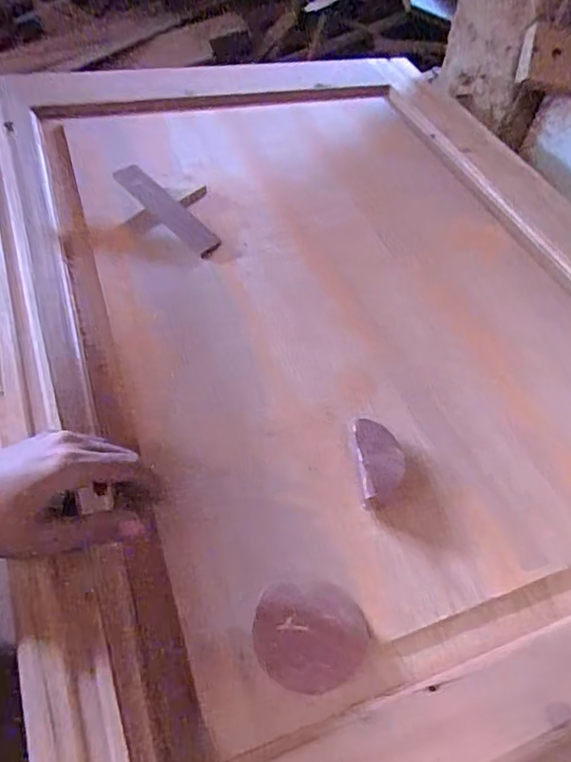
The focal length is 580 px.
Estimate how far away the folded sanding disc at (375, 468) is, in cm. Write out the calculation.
Edges: (363, 418), (380, 507)
Physical span ≈ 8.1 cm
Apparent span = √((380 - 363)² + (507 - 418)²) = 91 px
Distance = focal length · physical span / apparent span = 580 · 8.1 / 91 = 51.6 cm
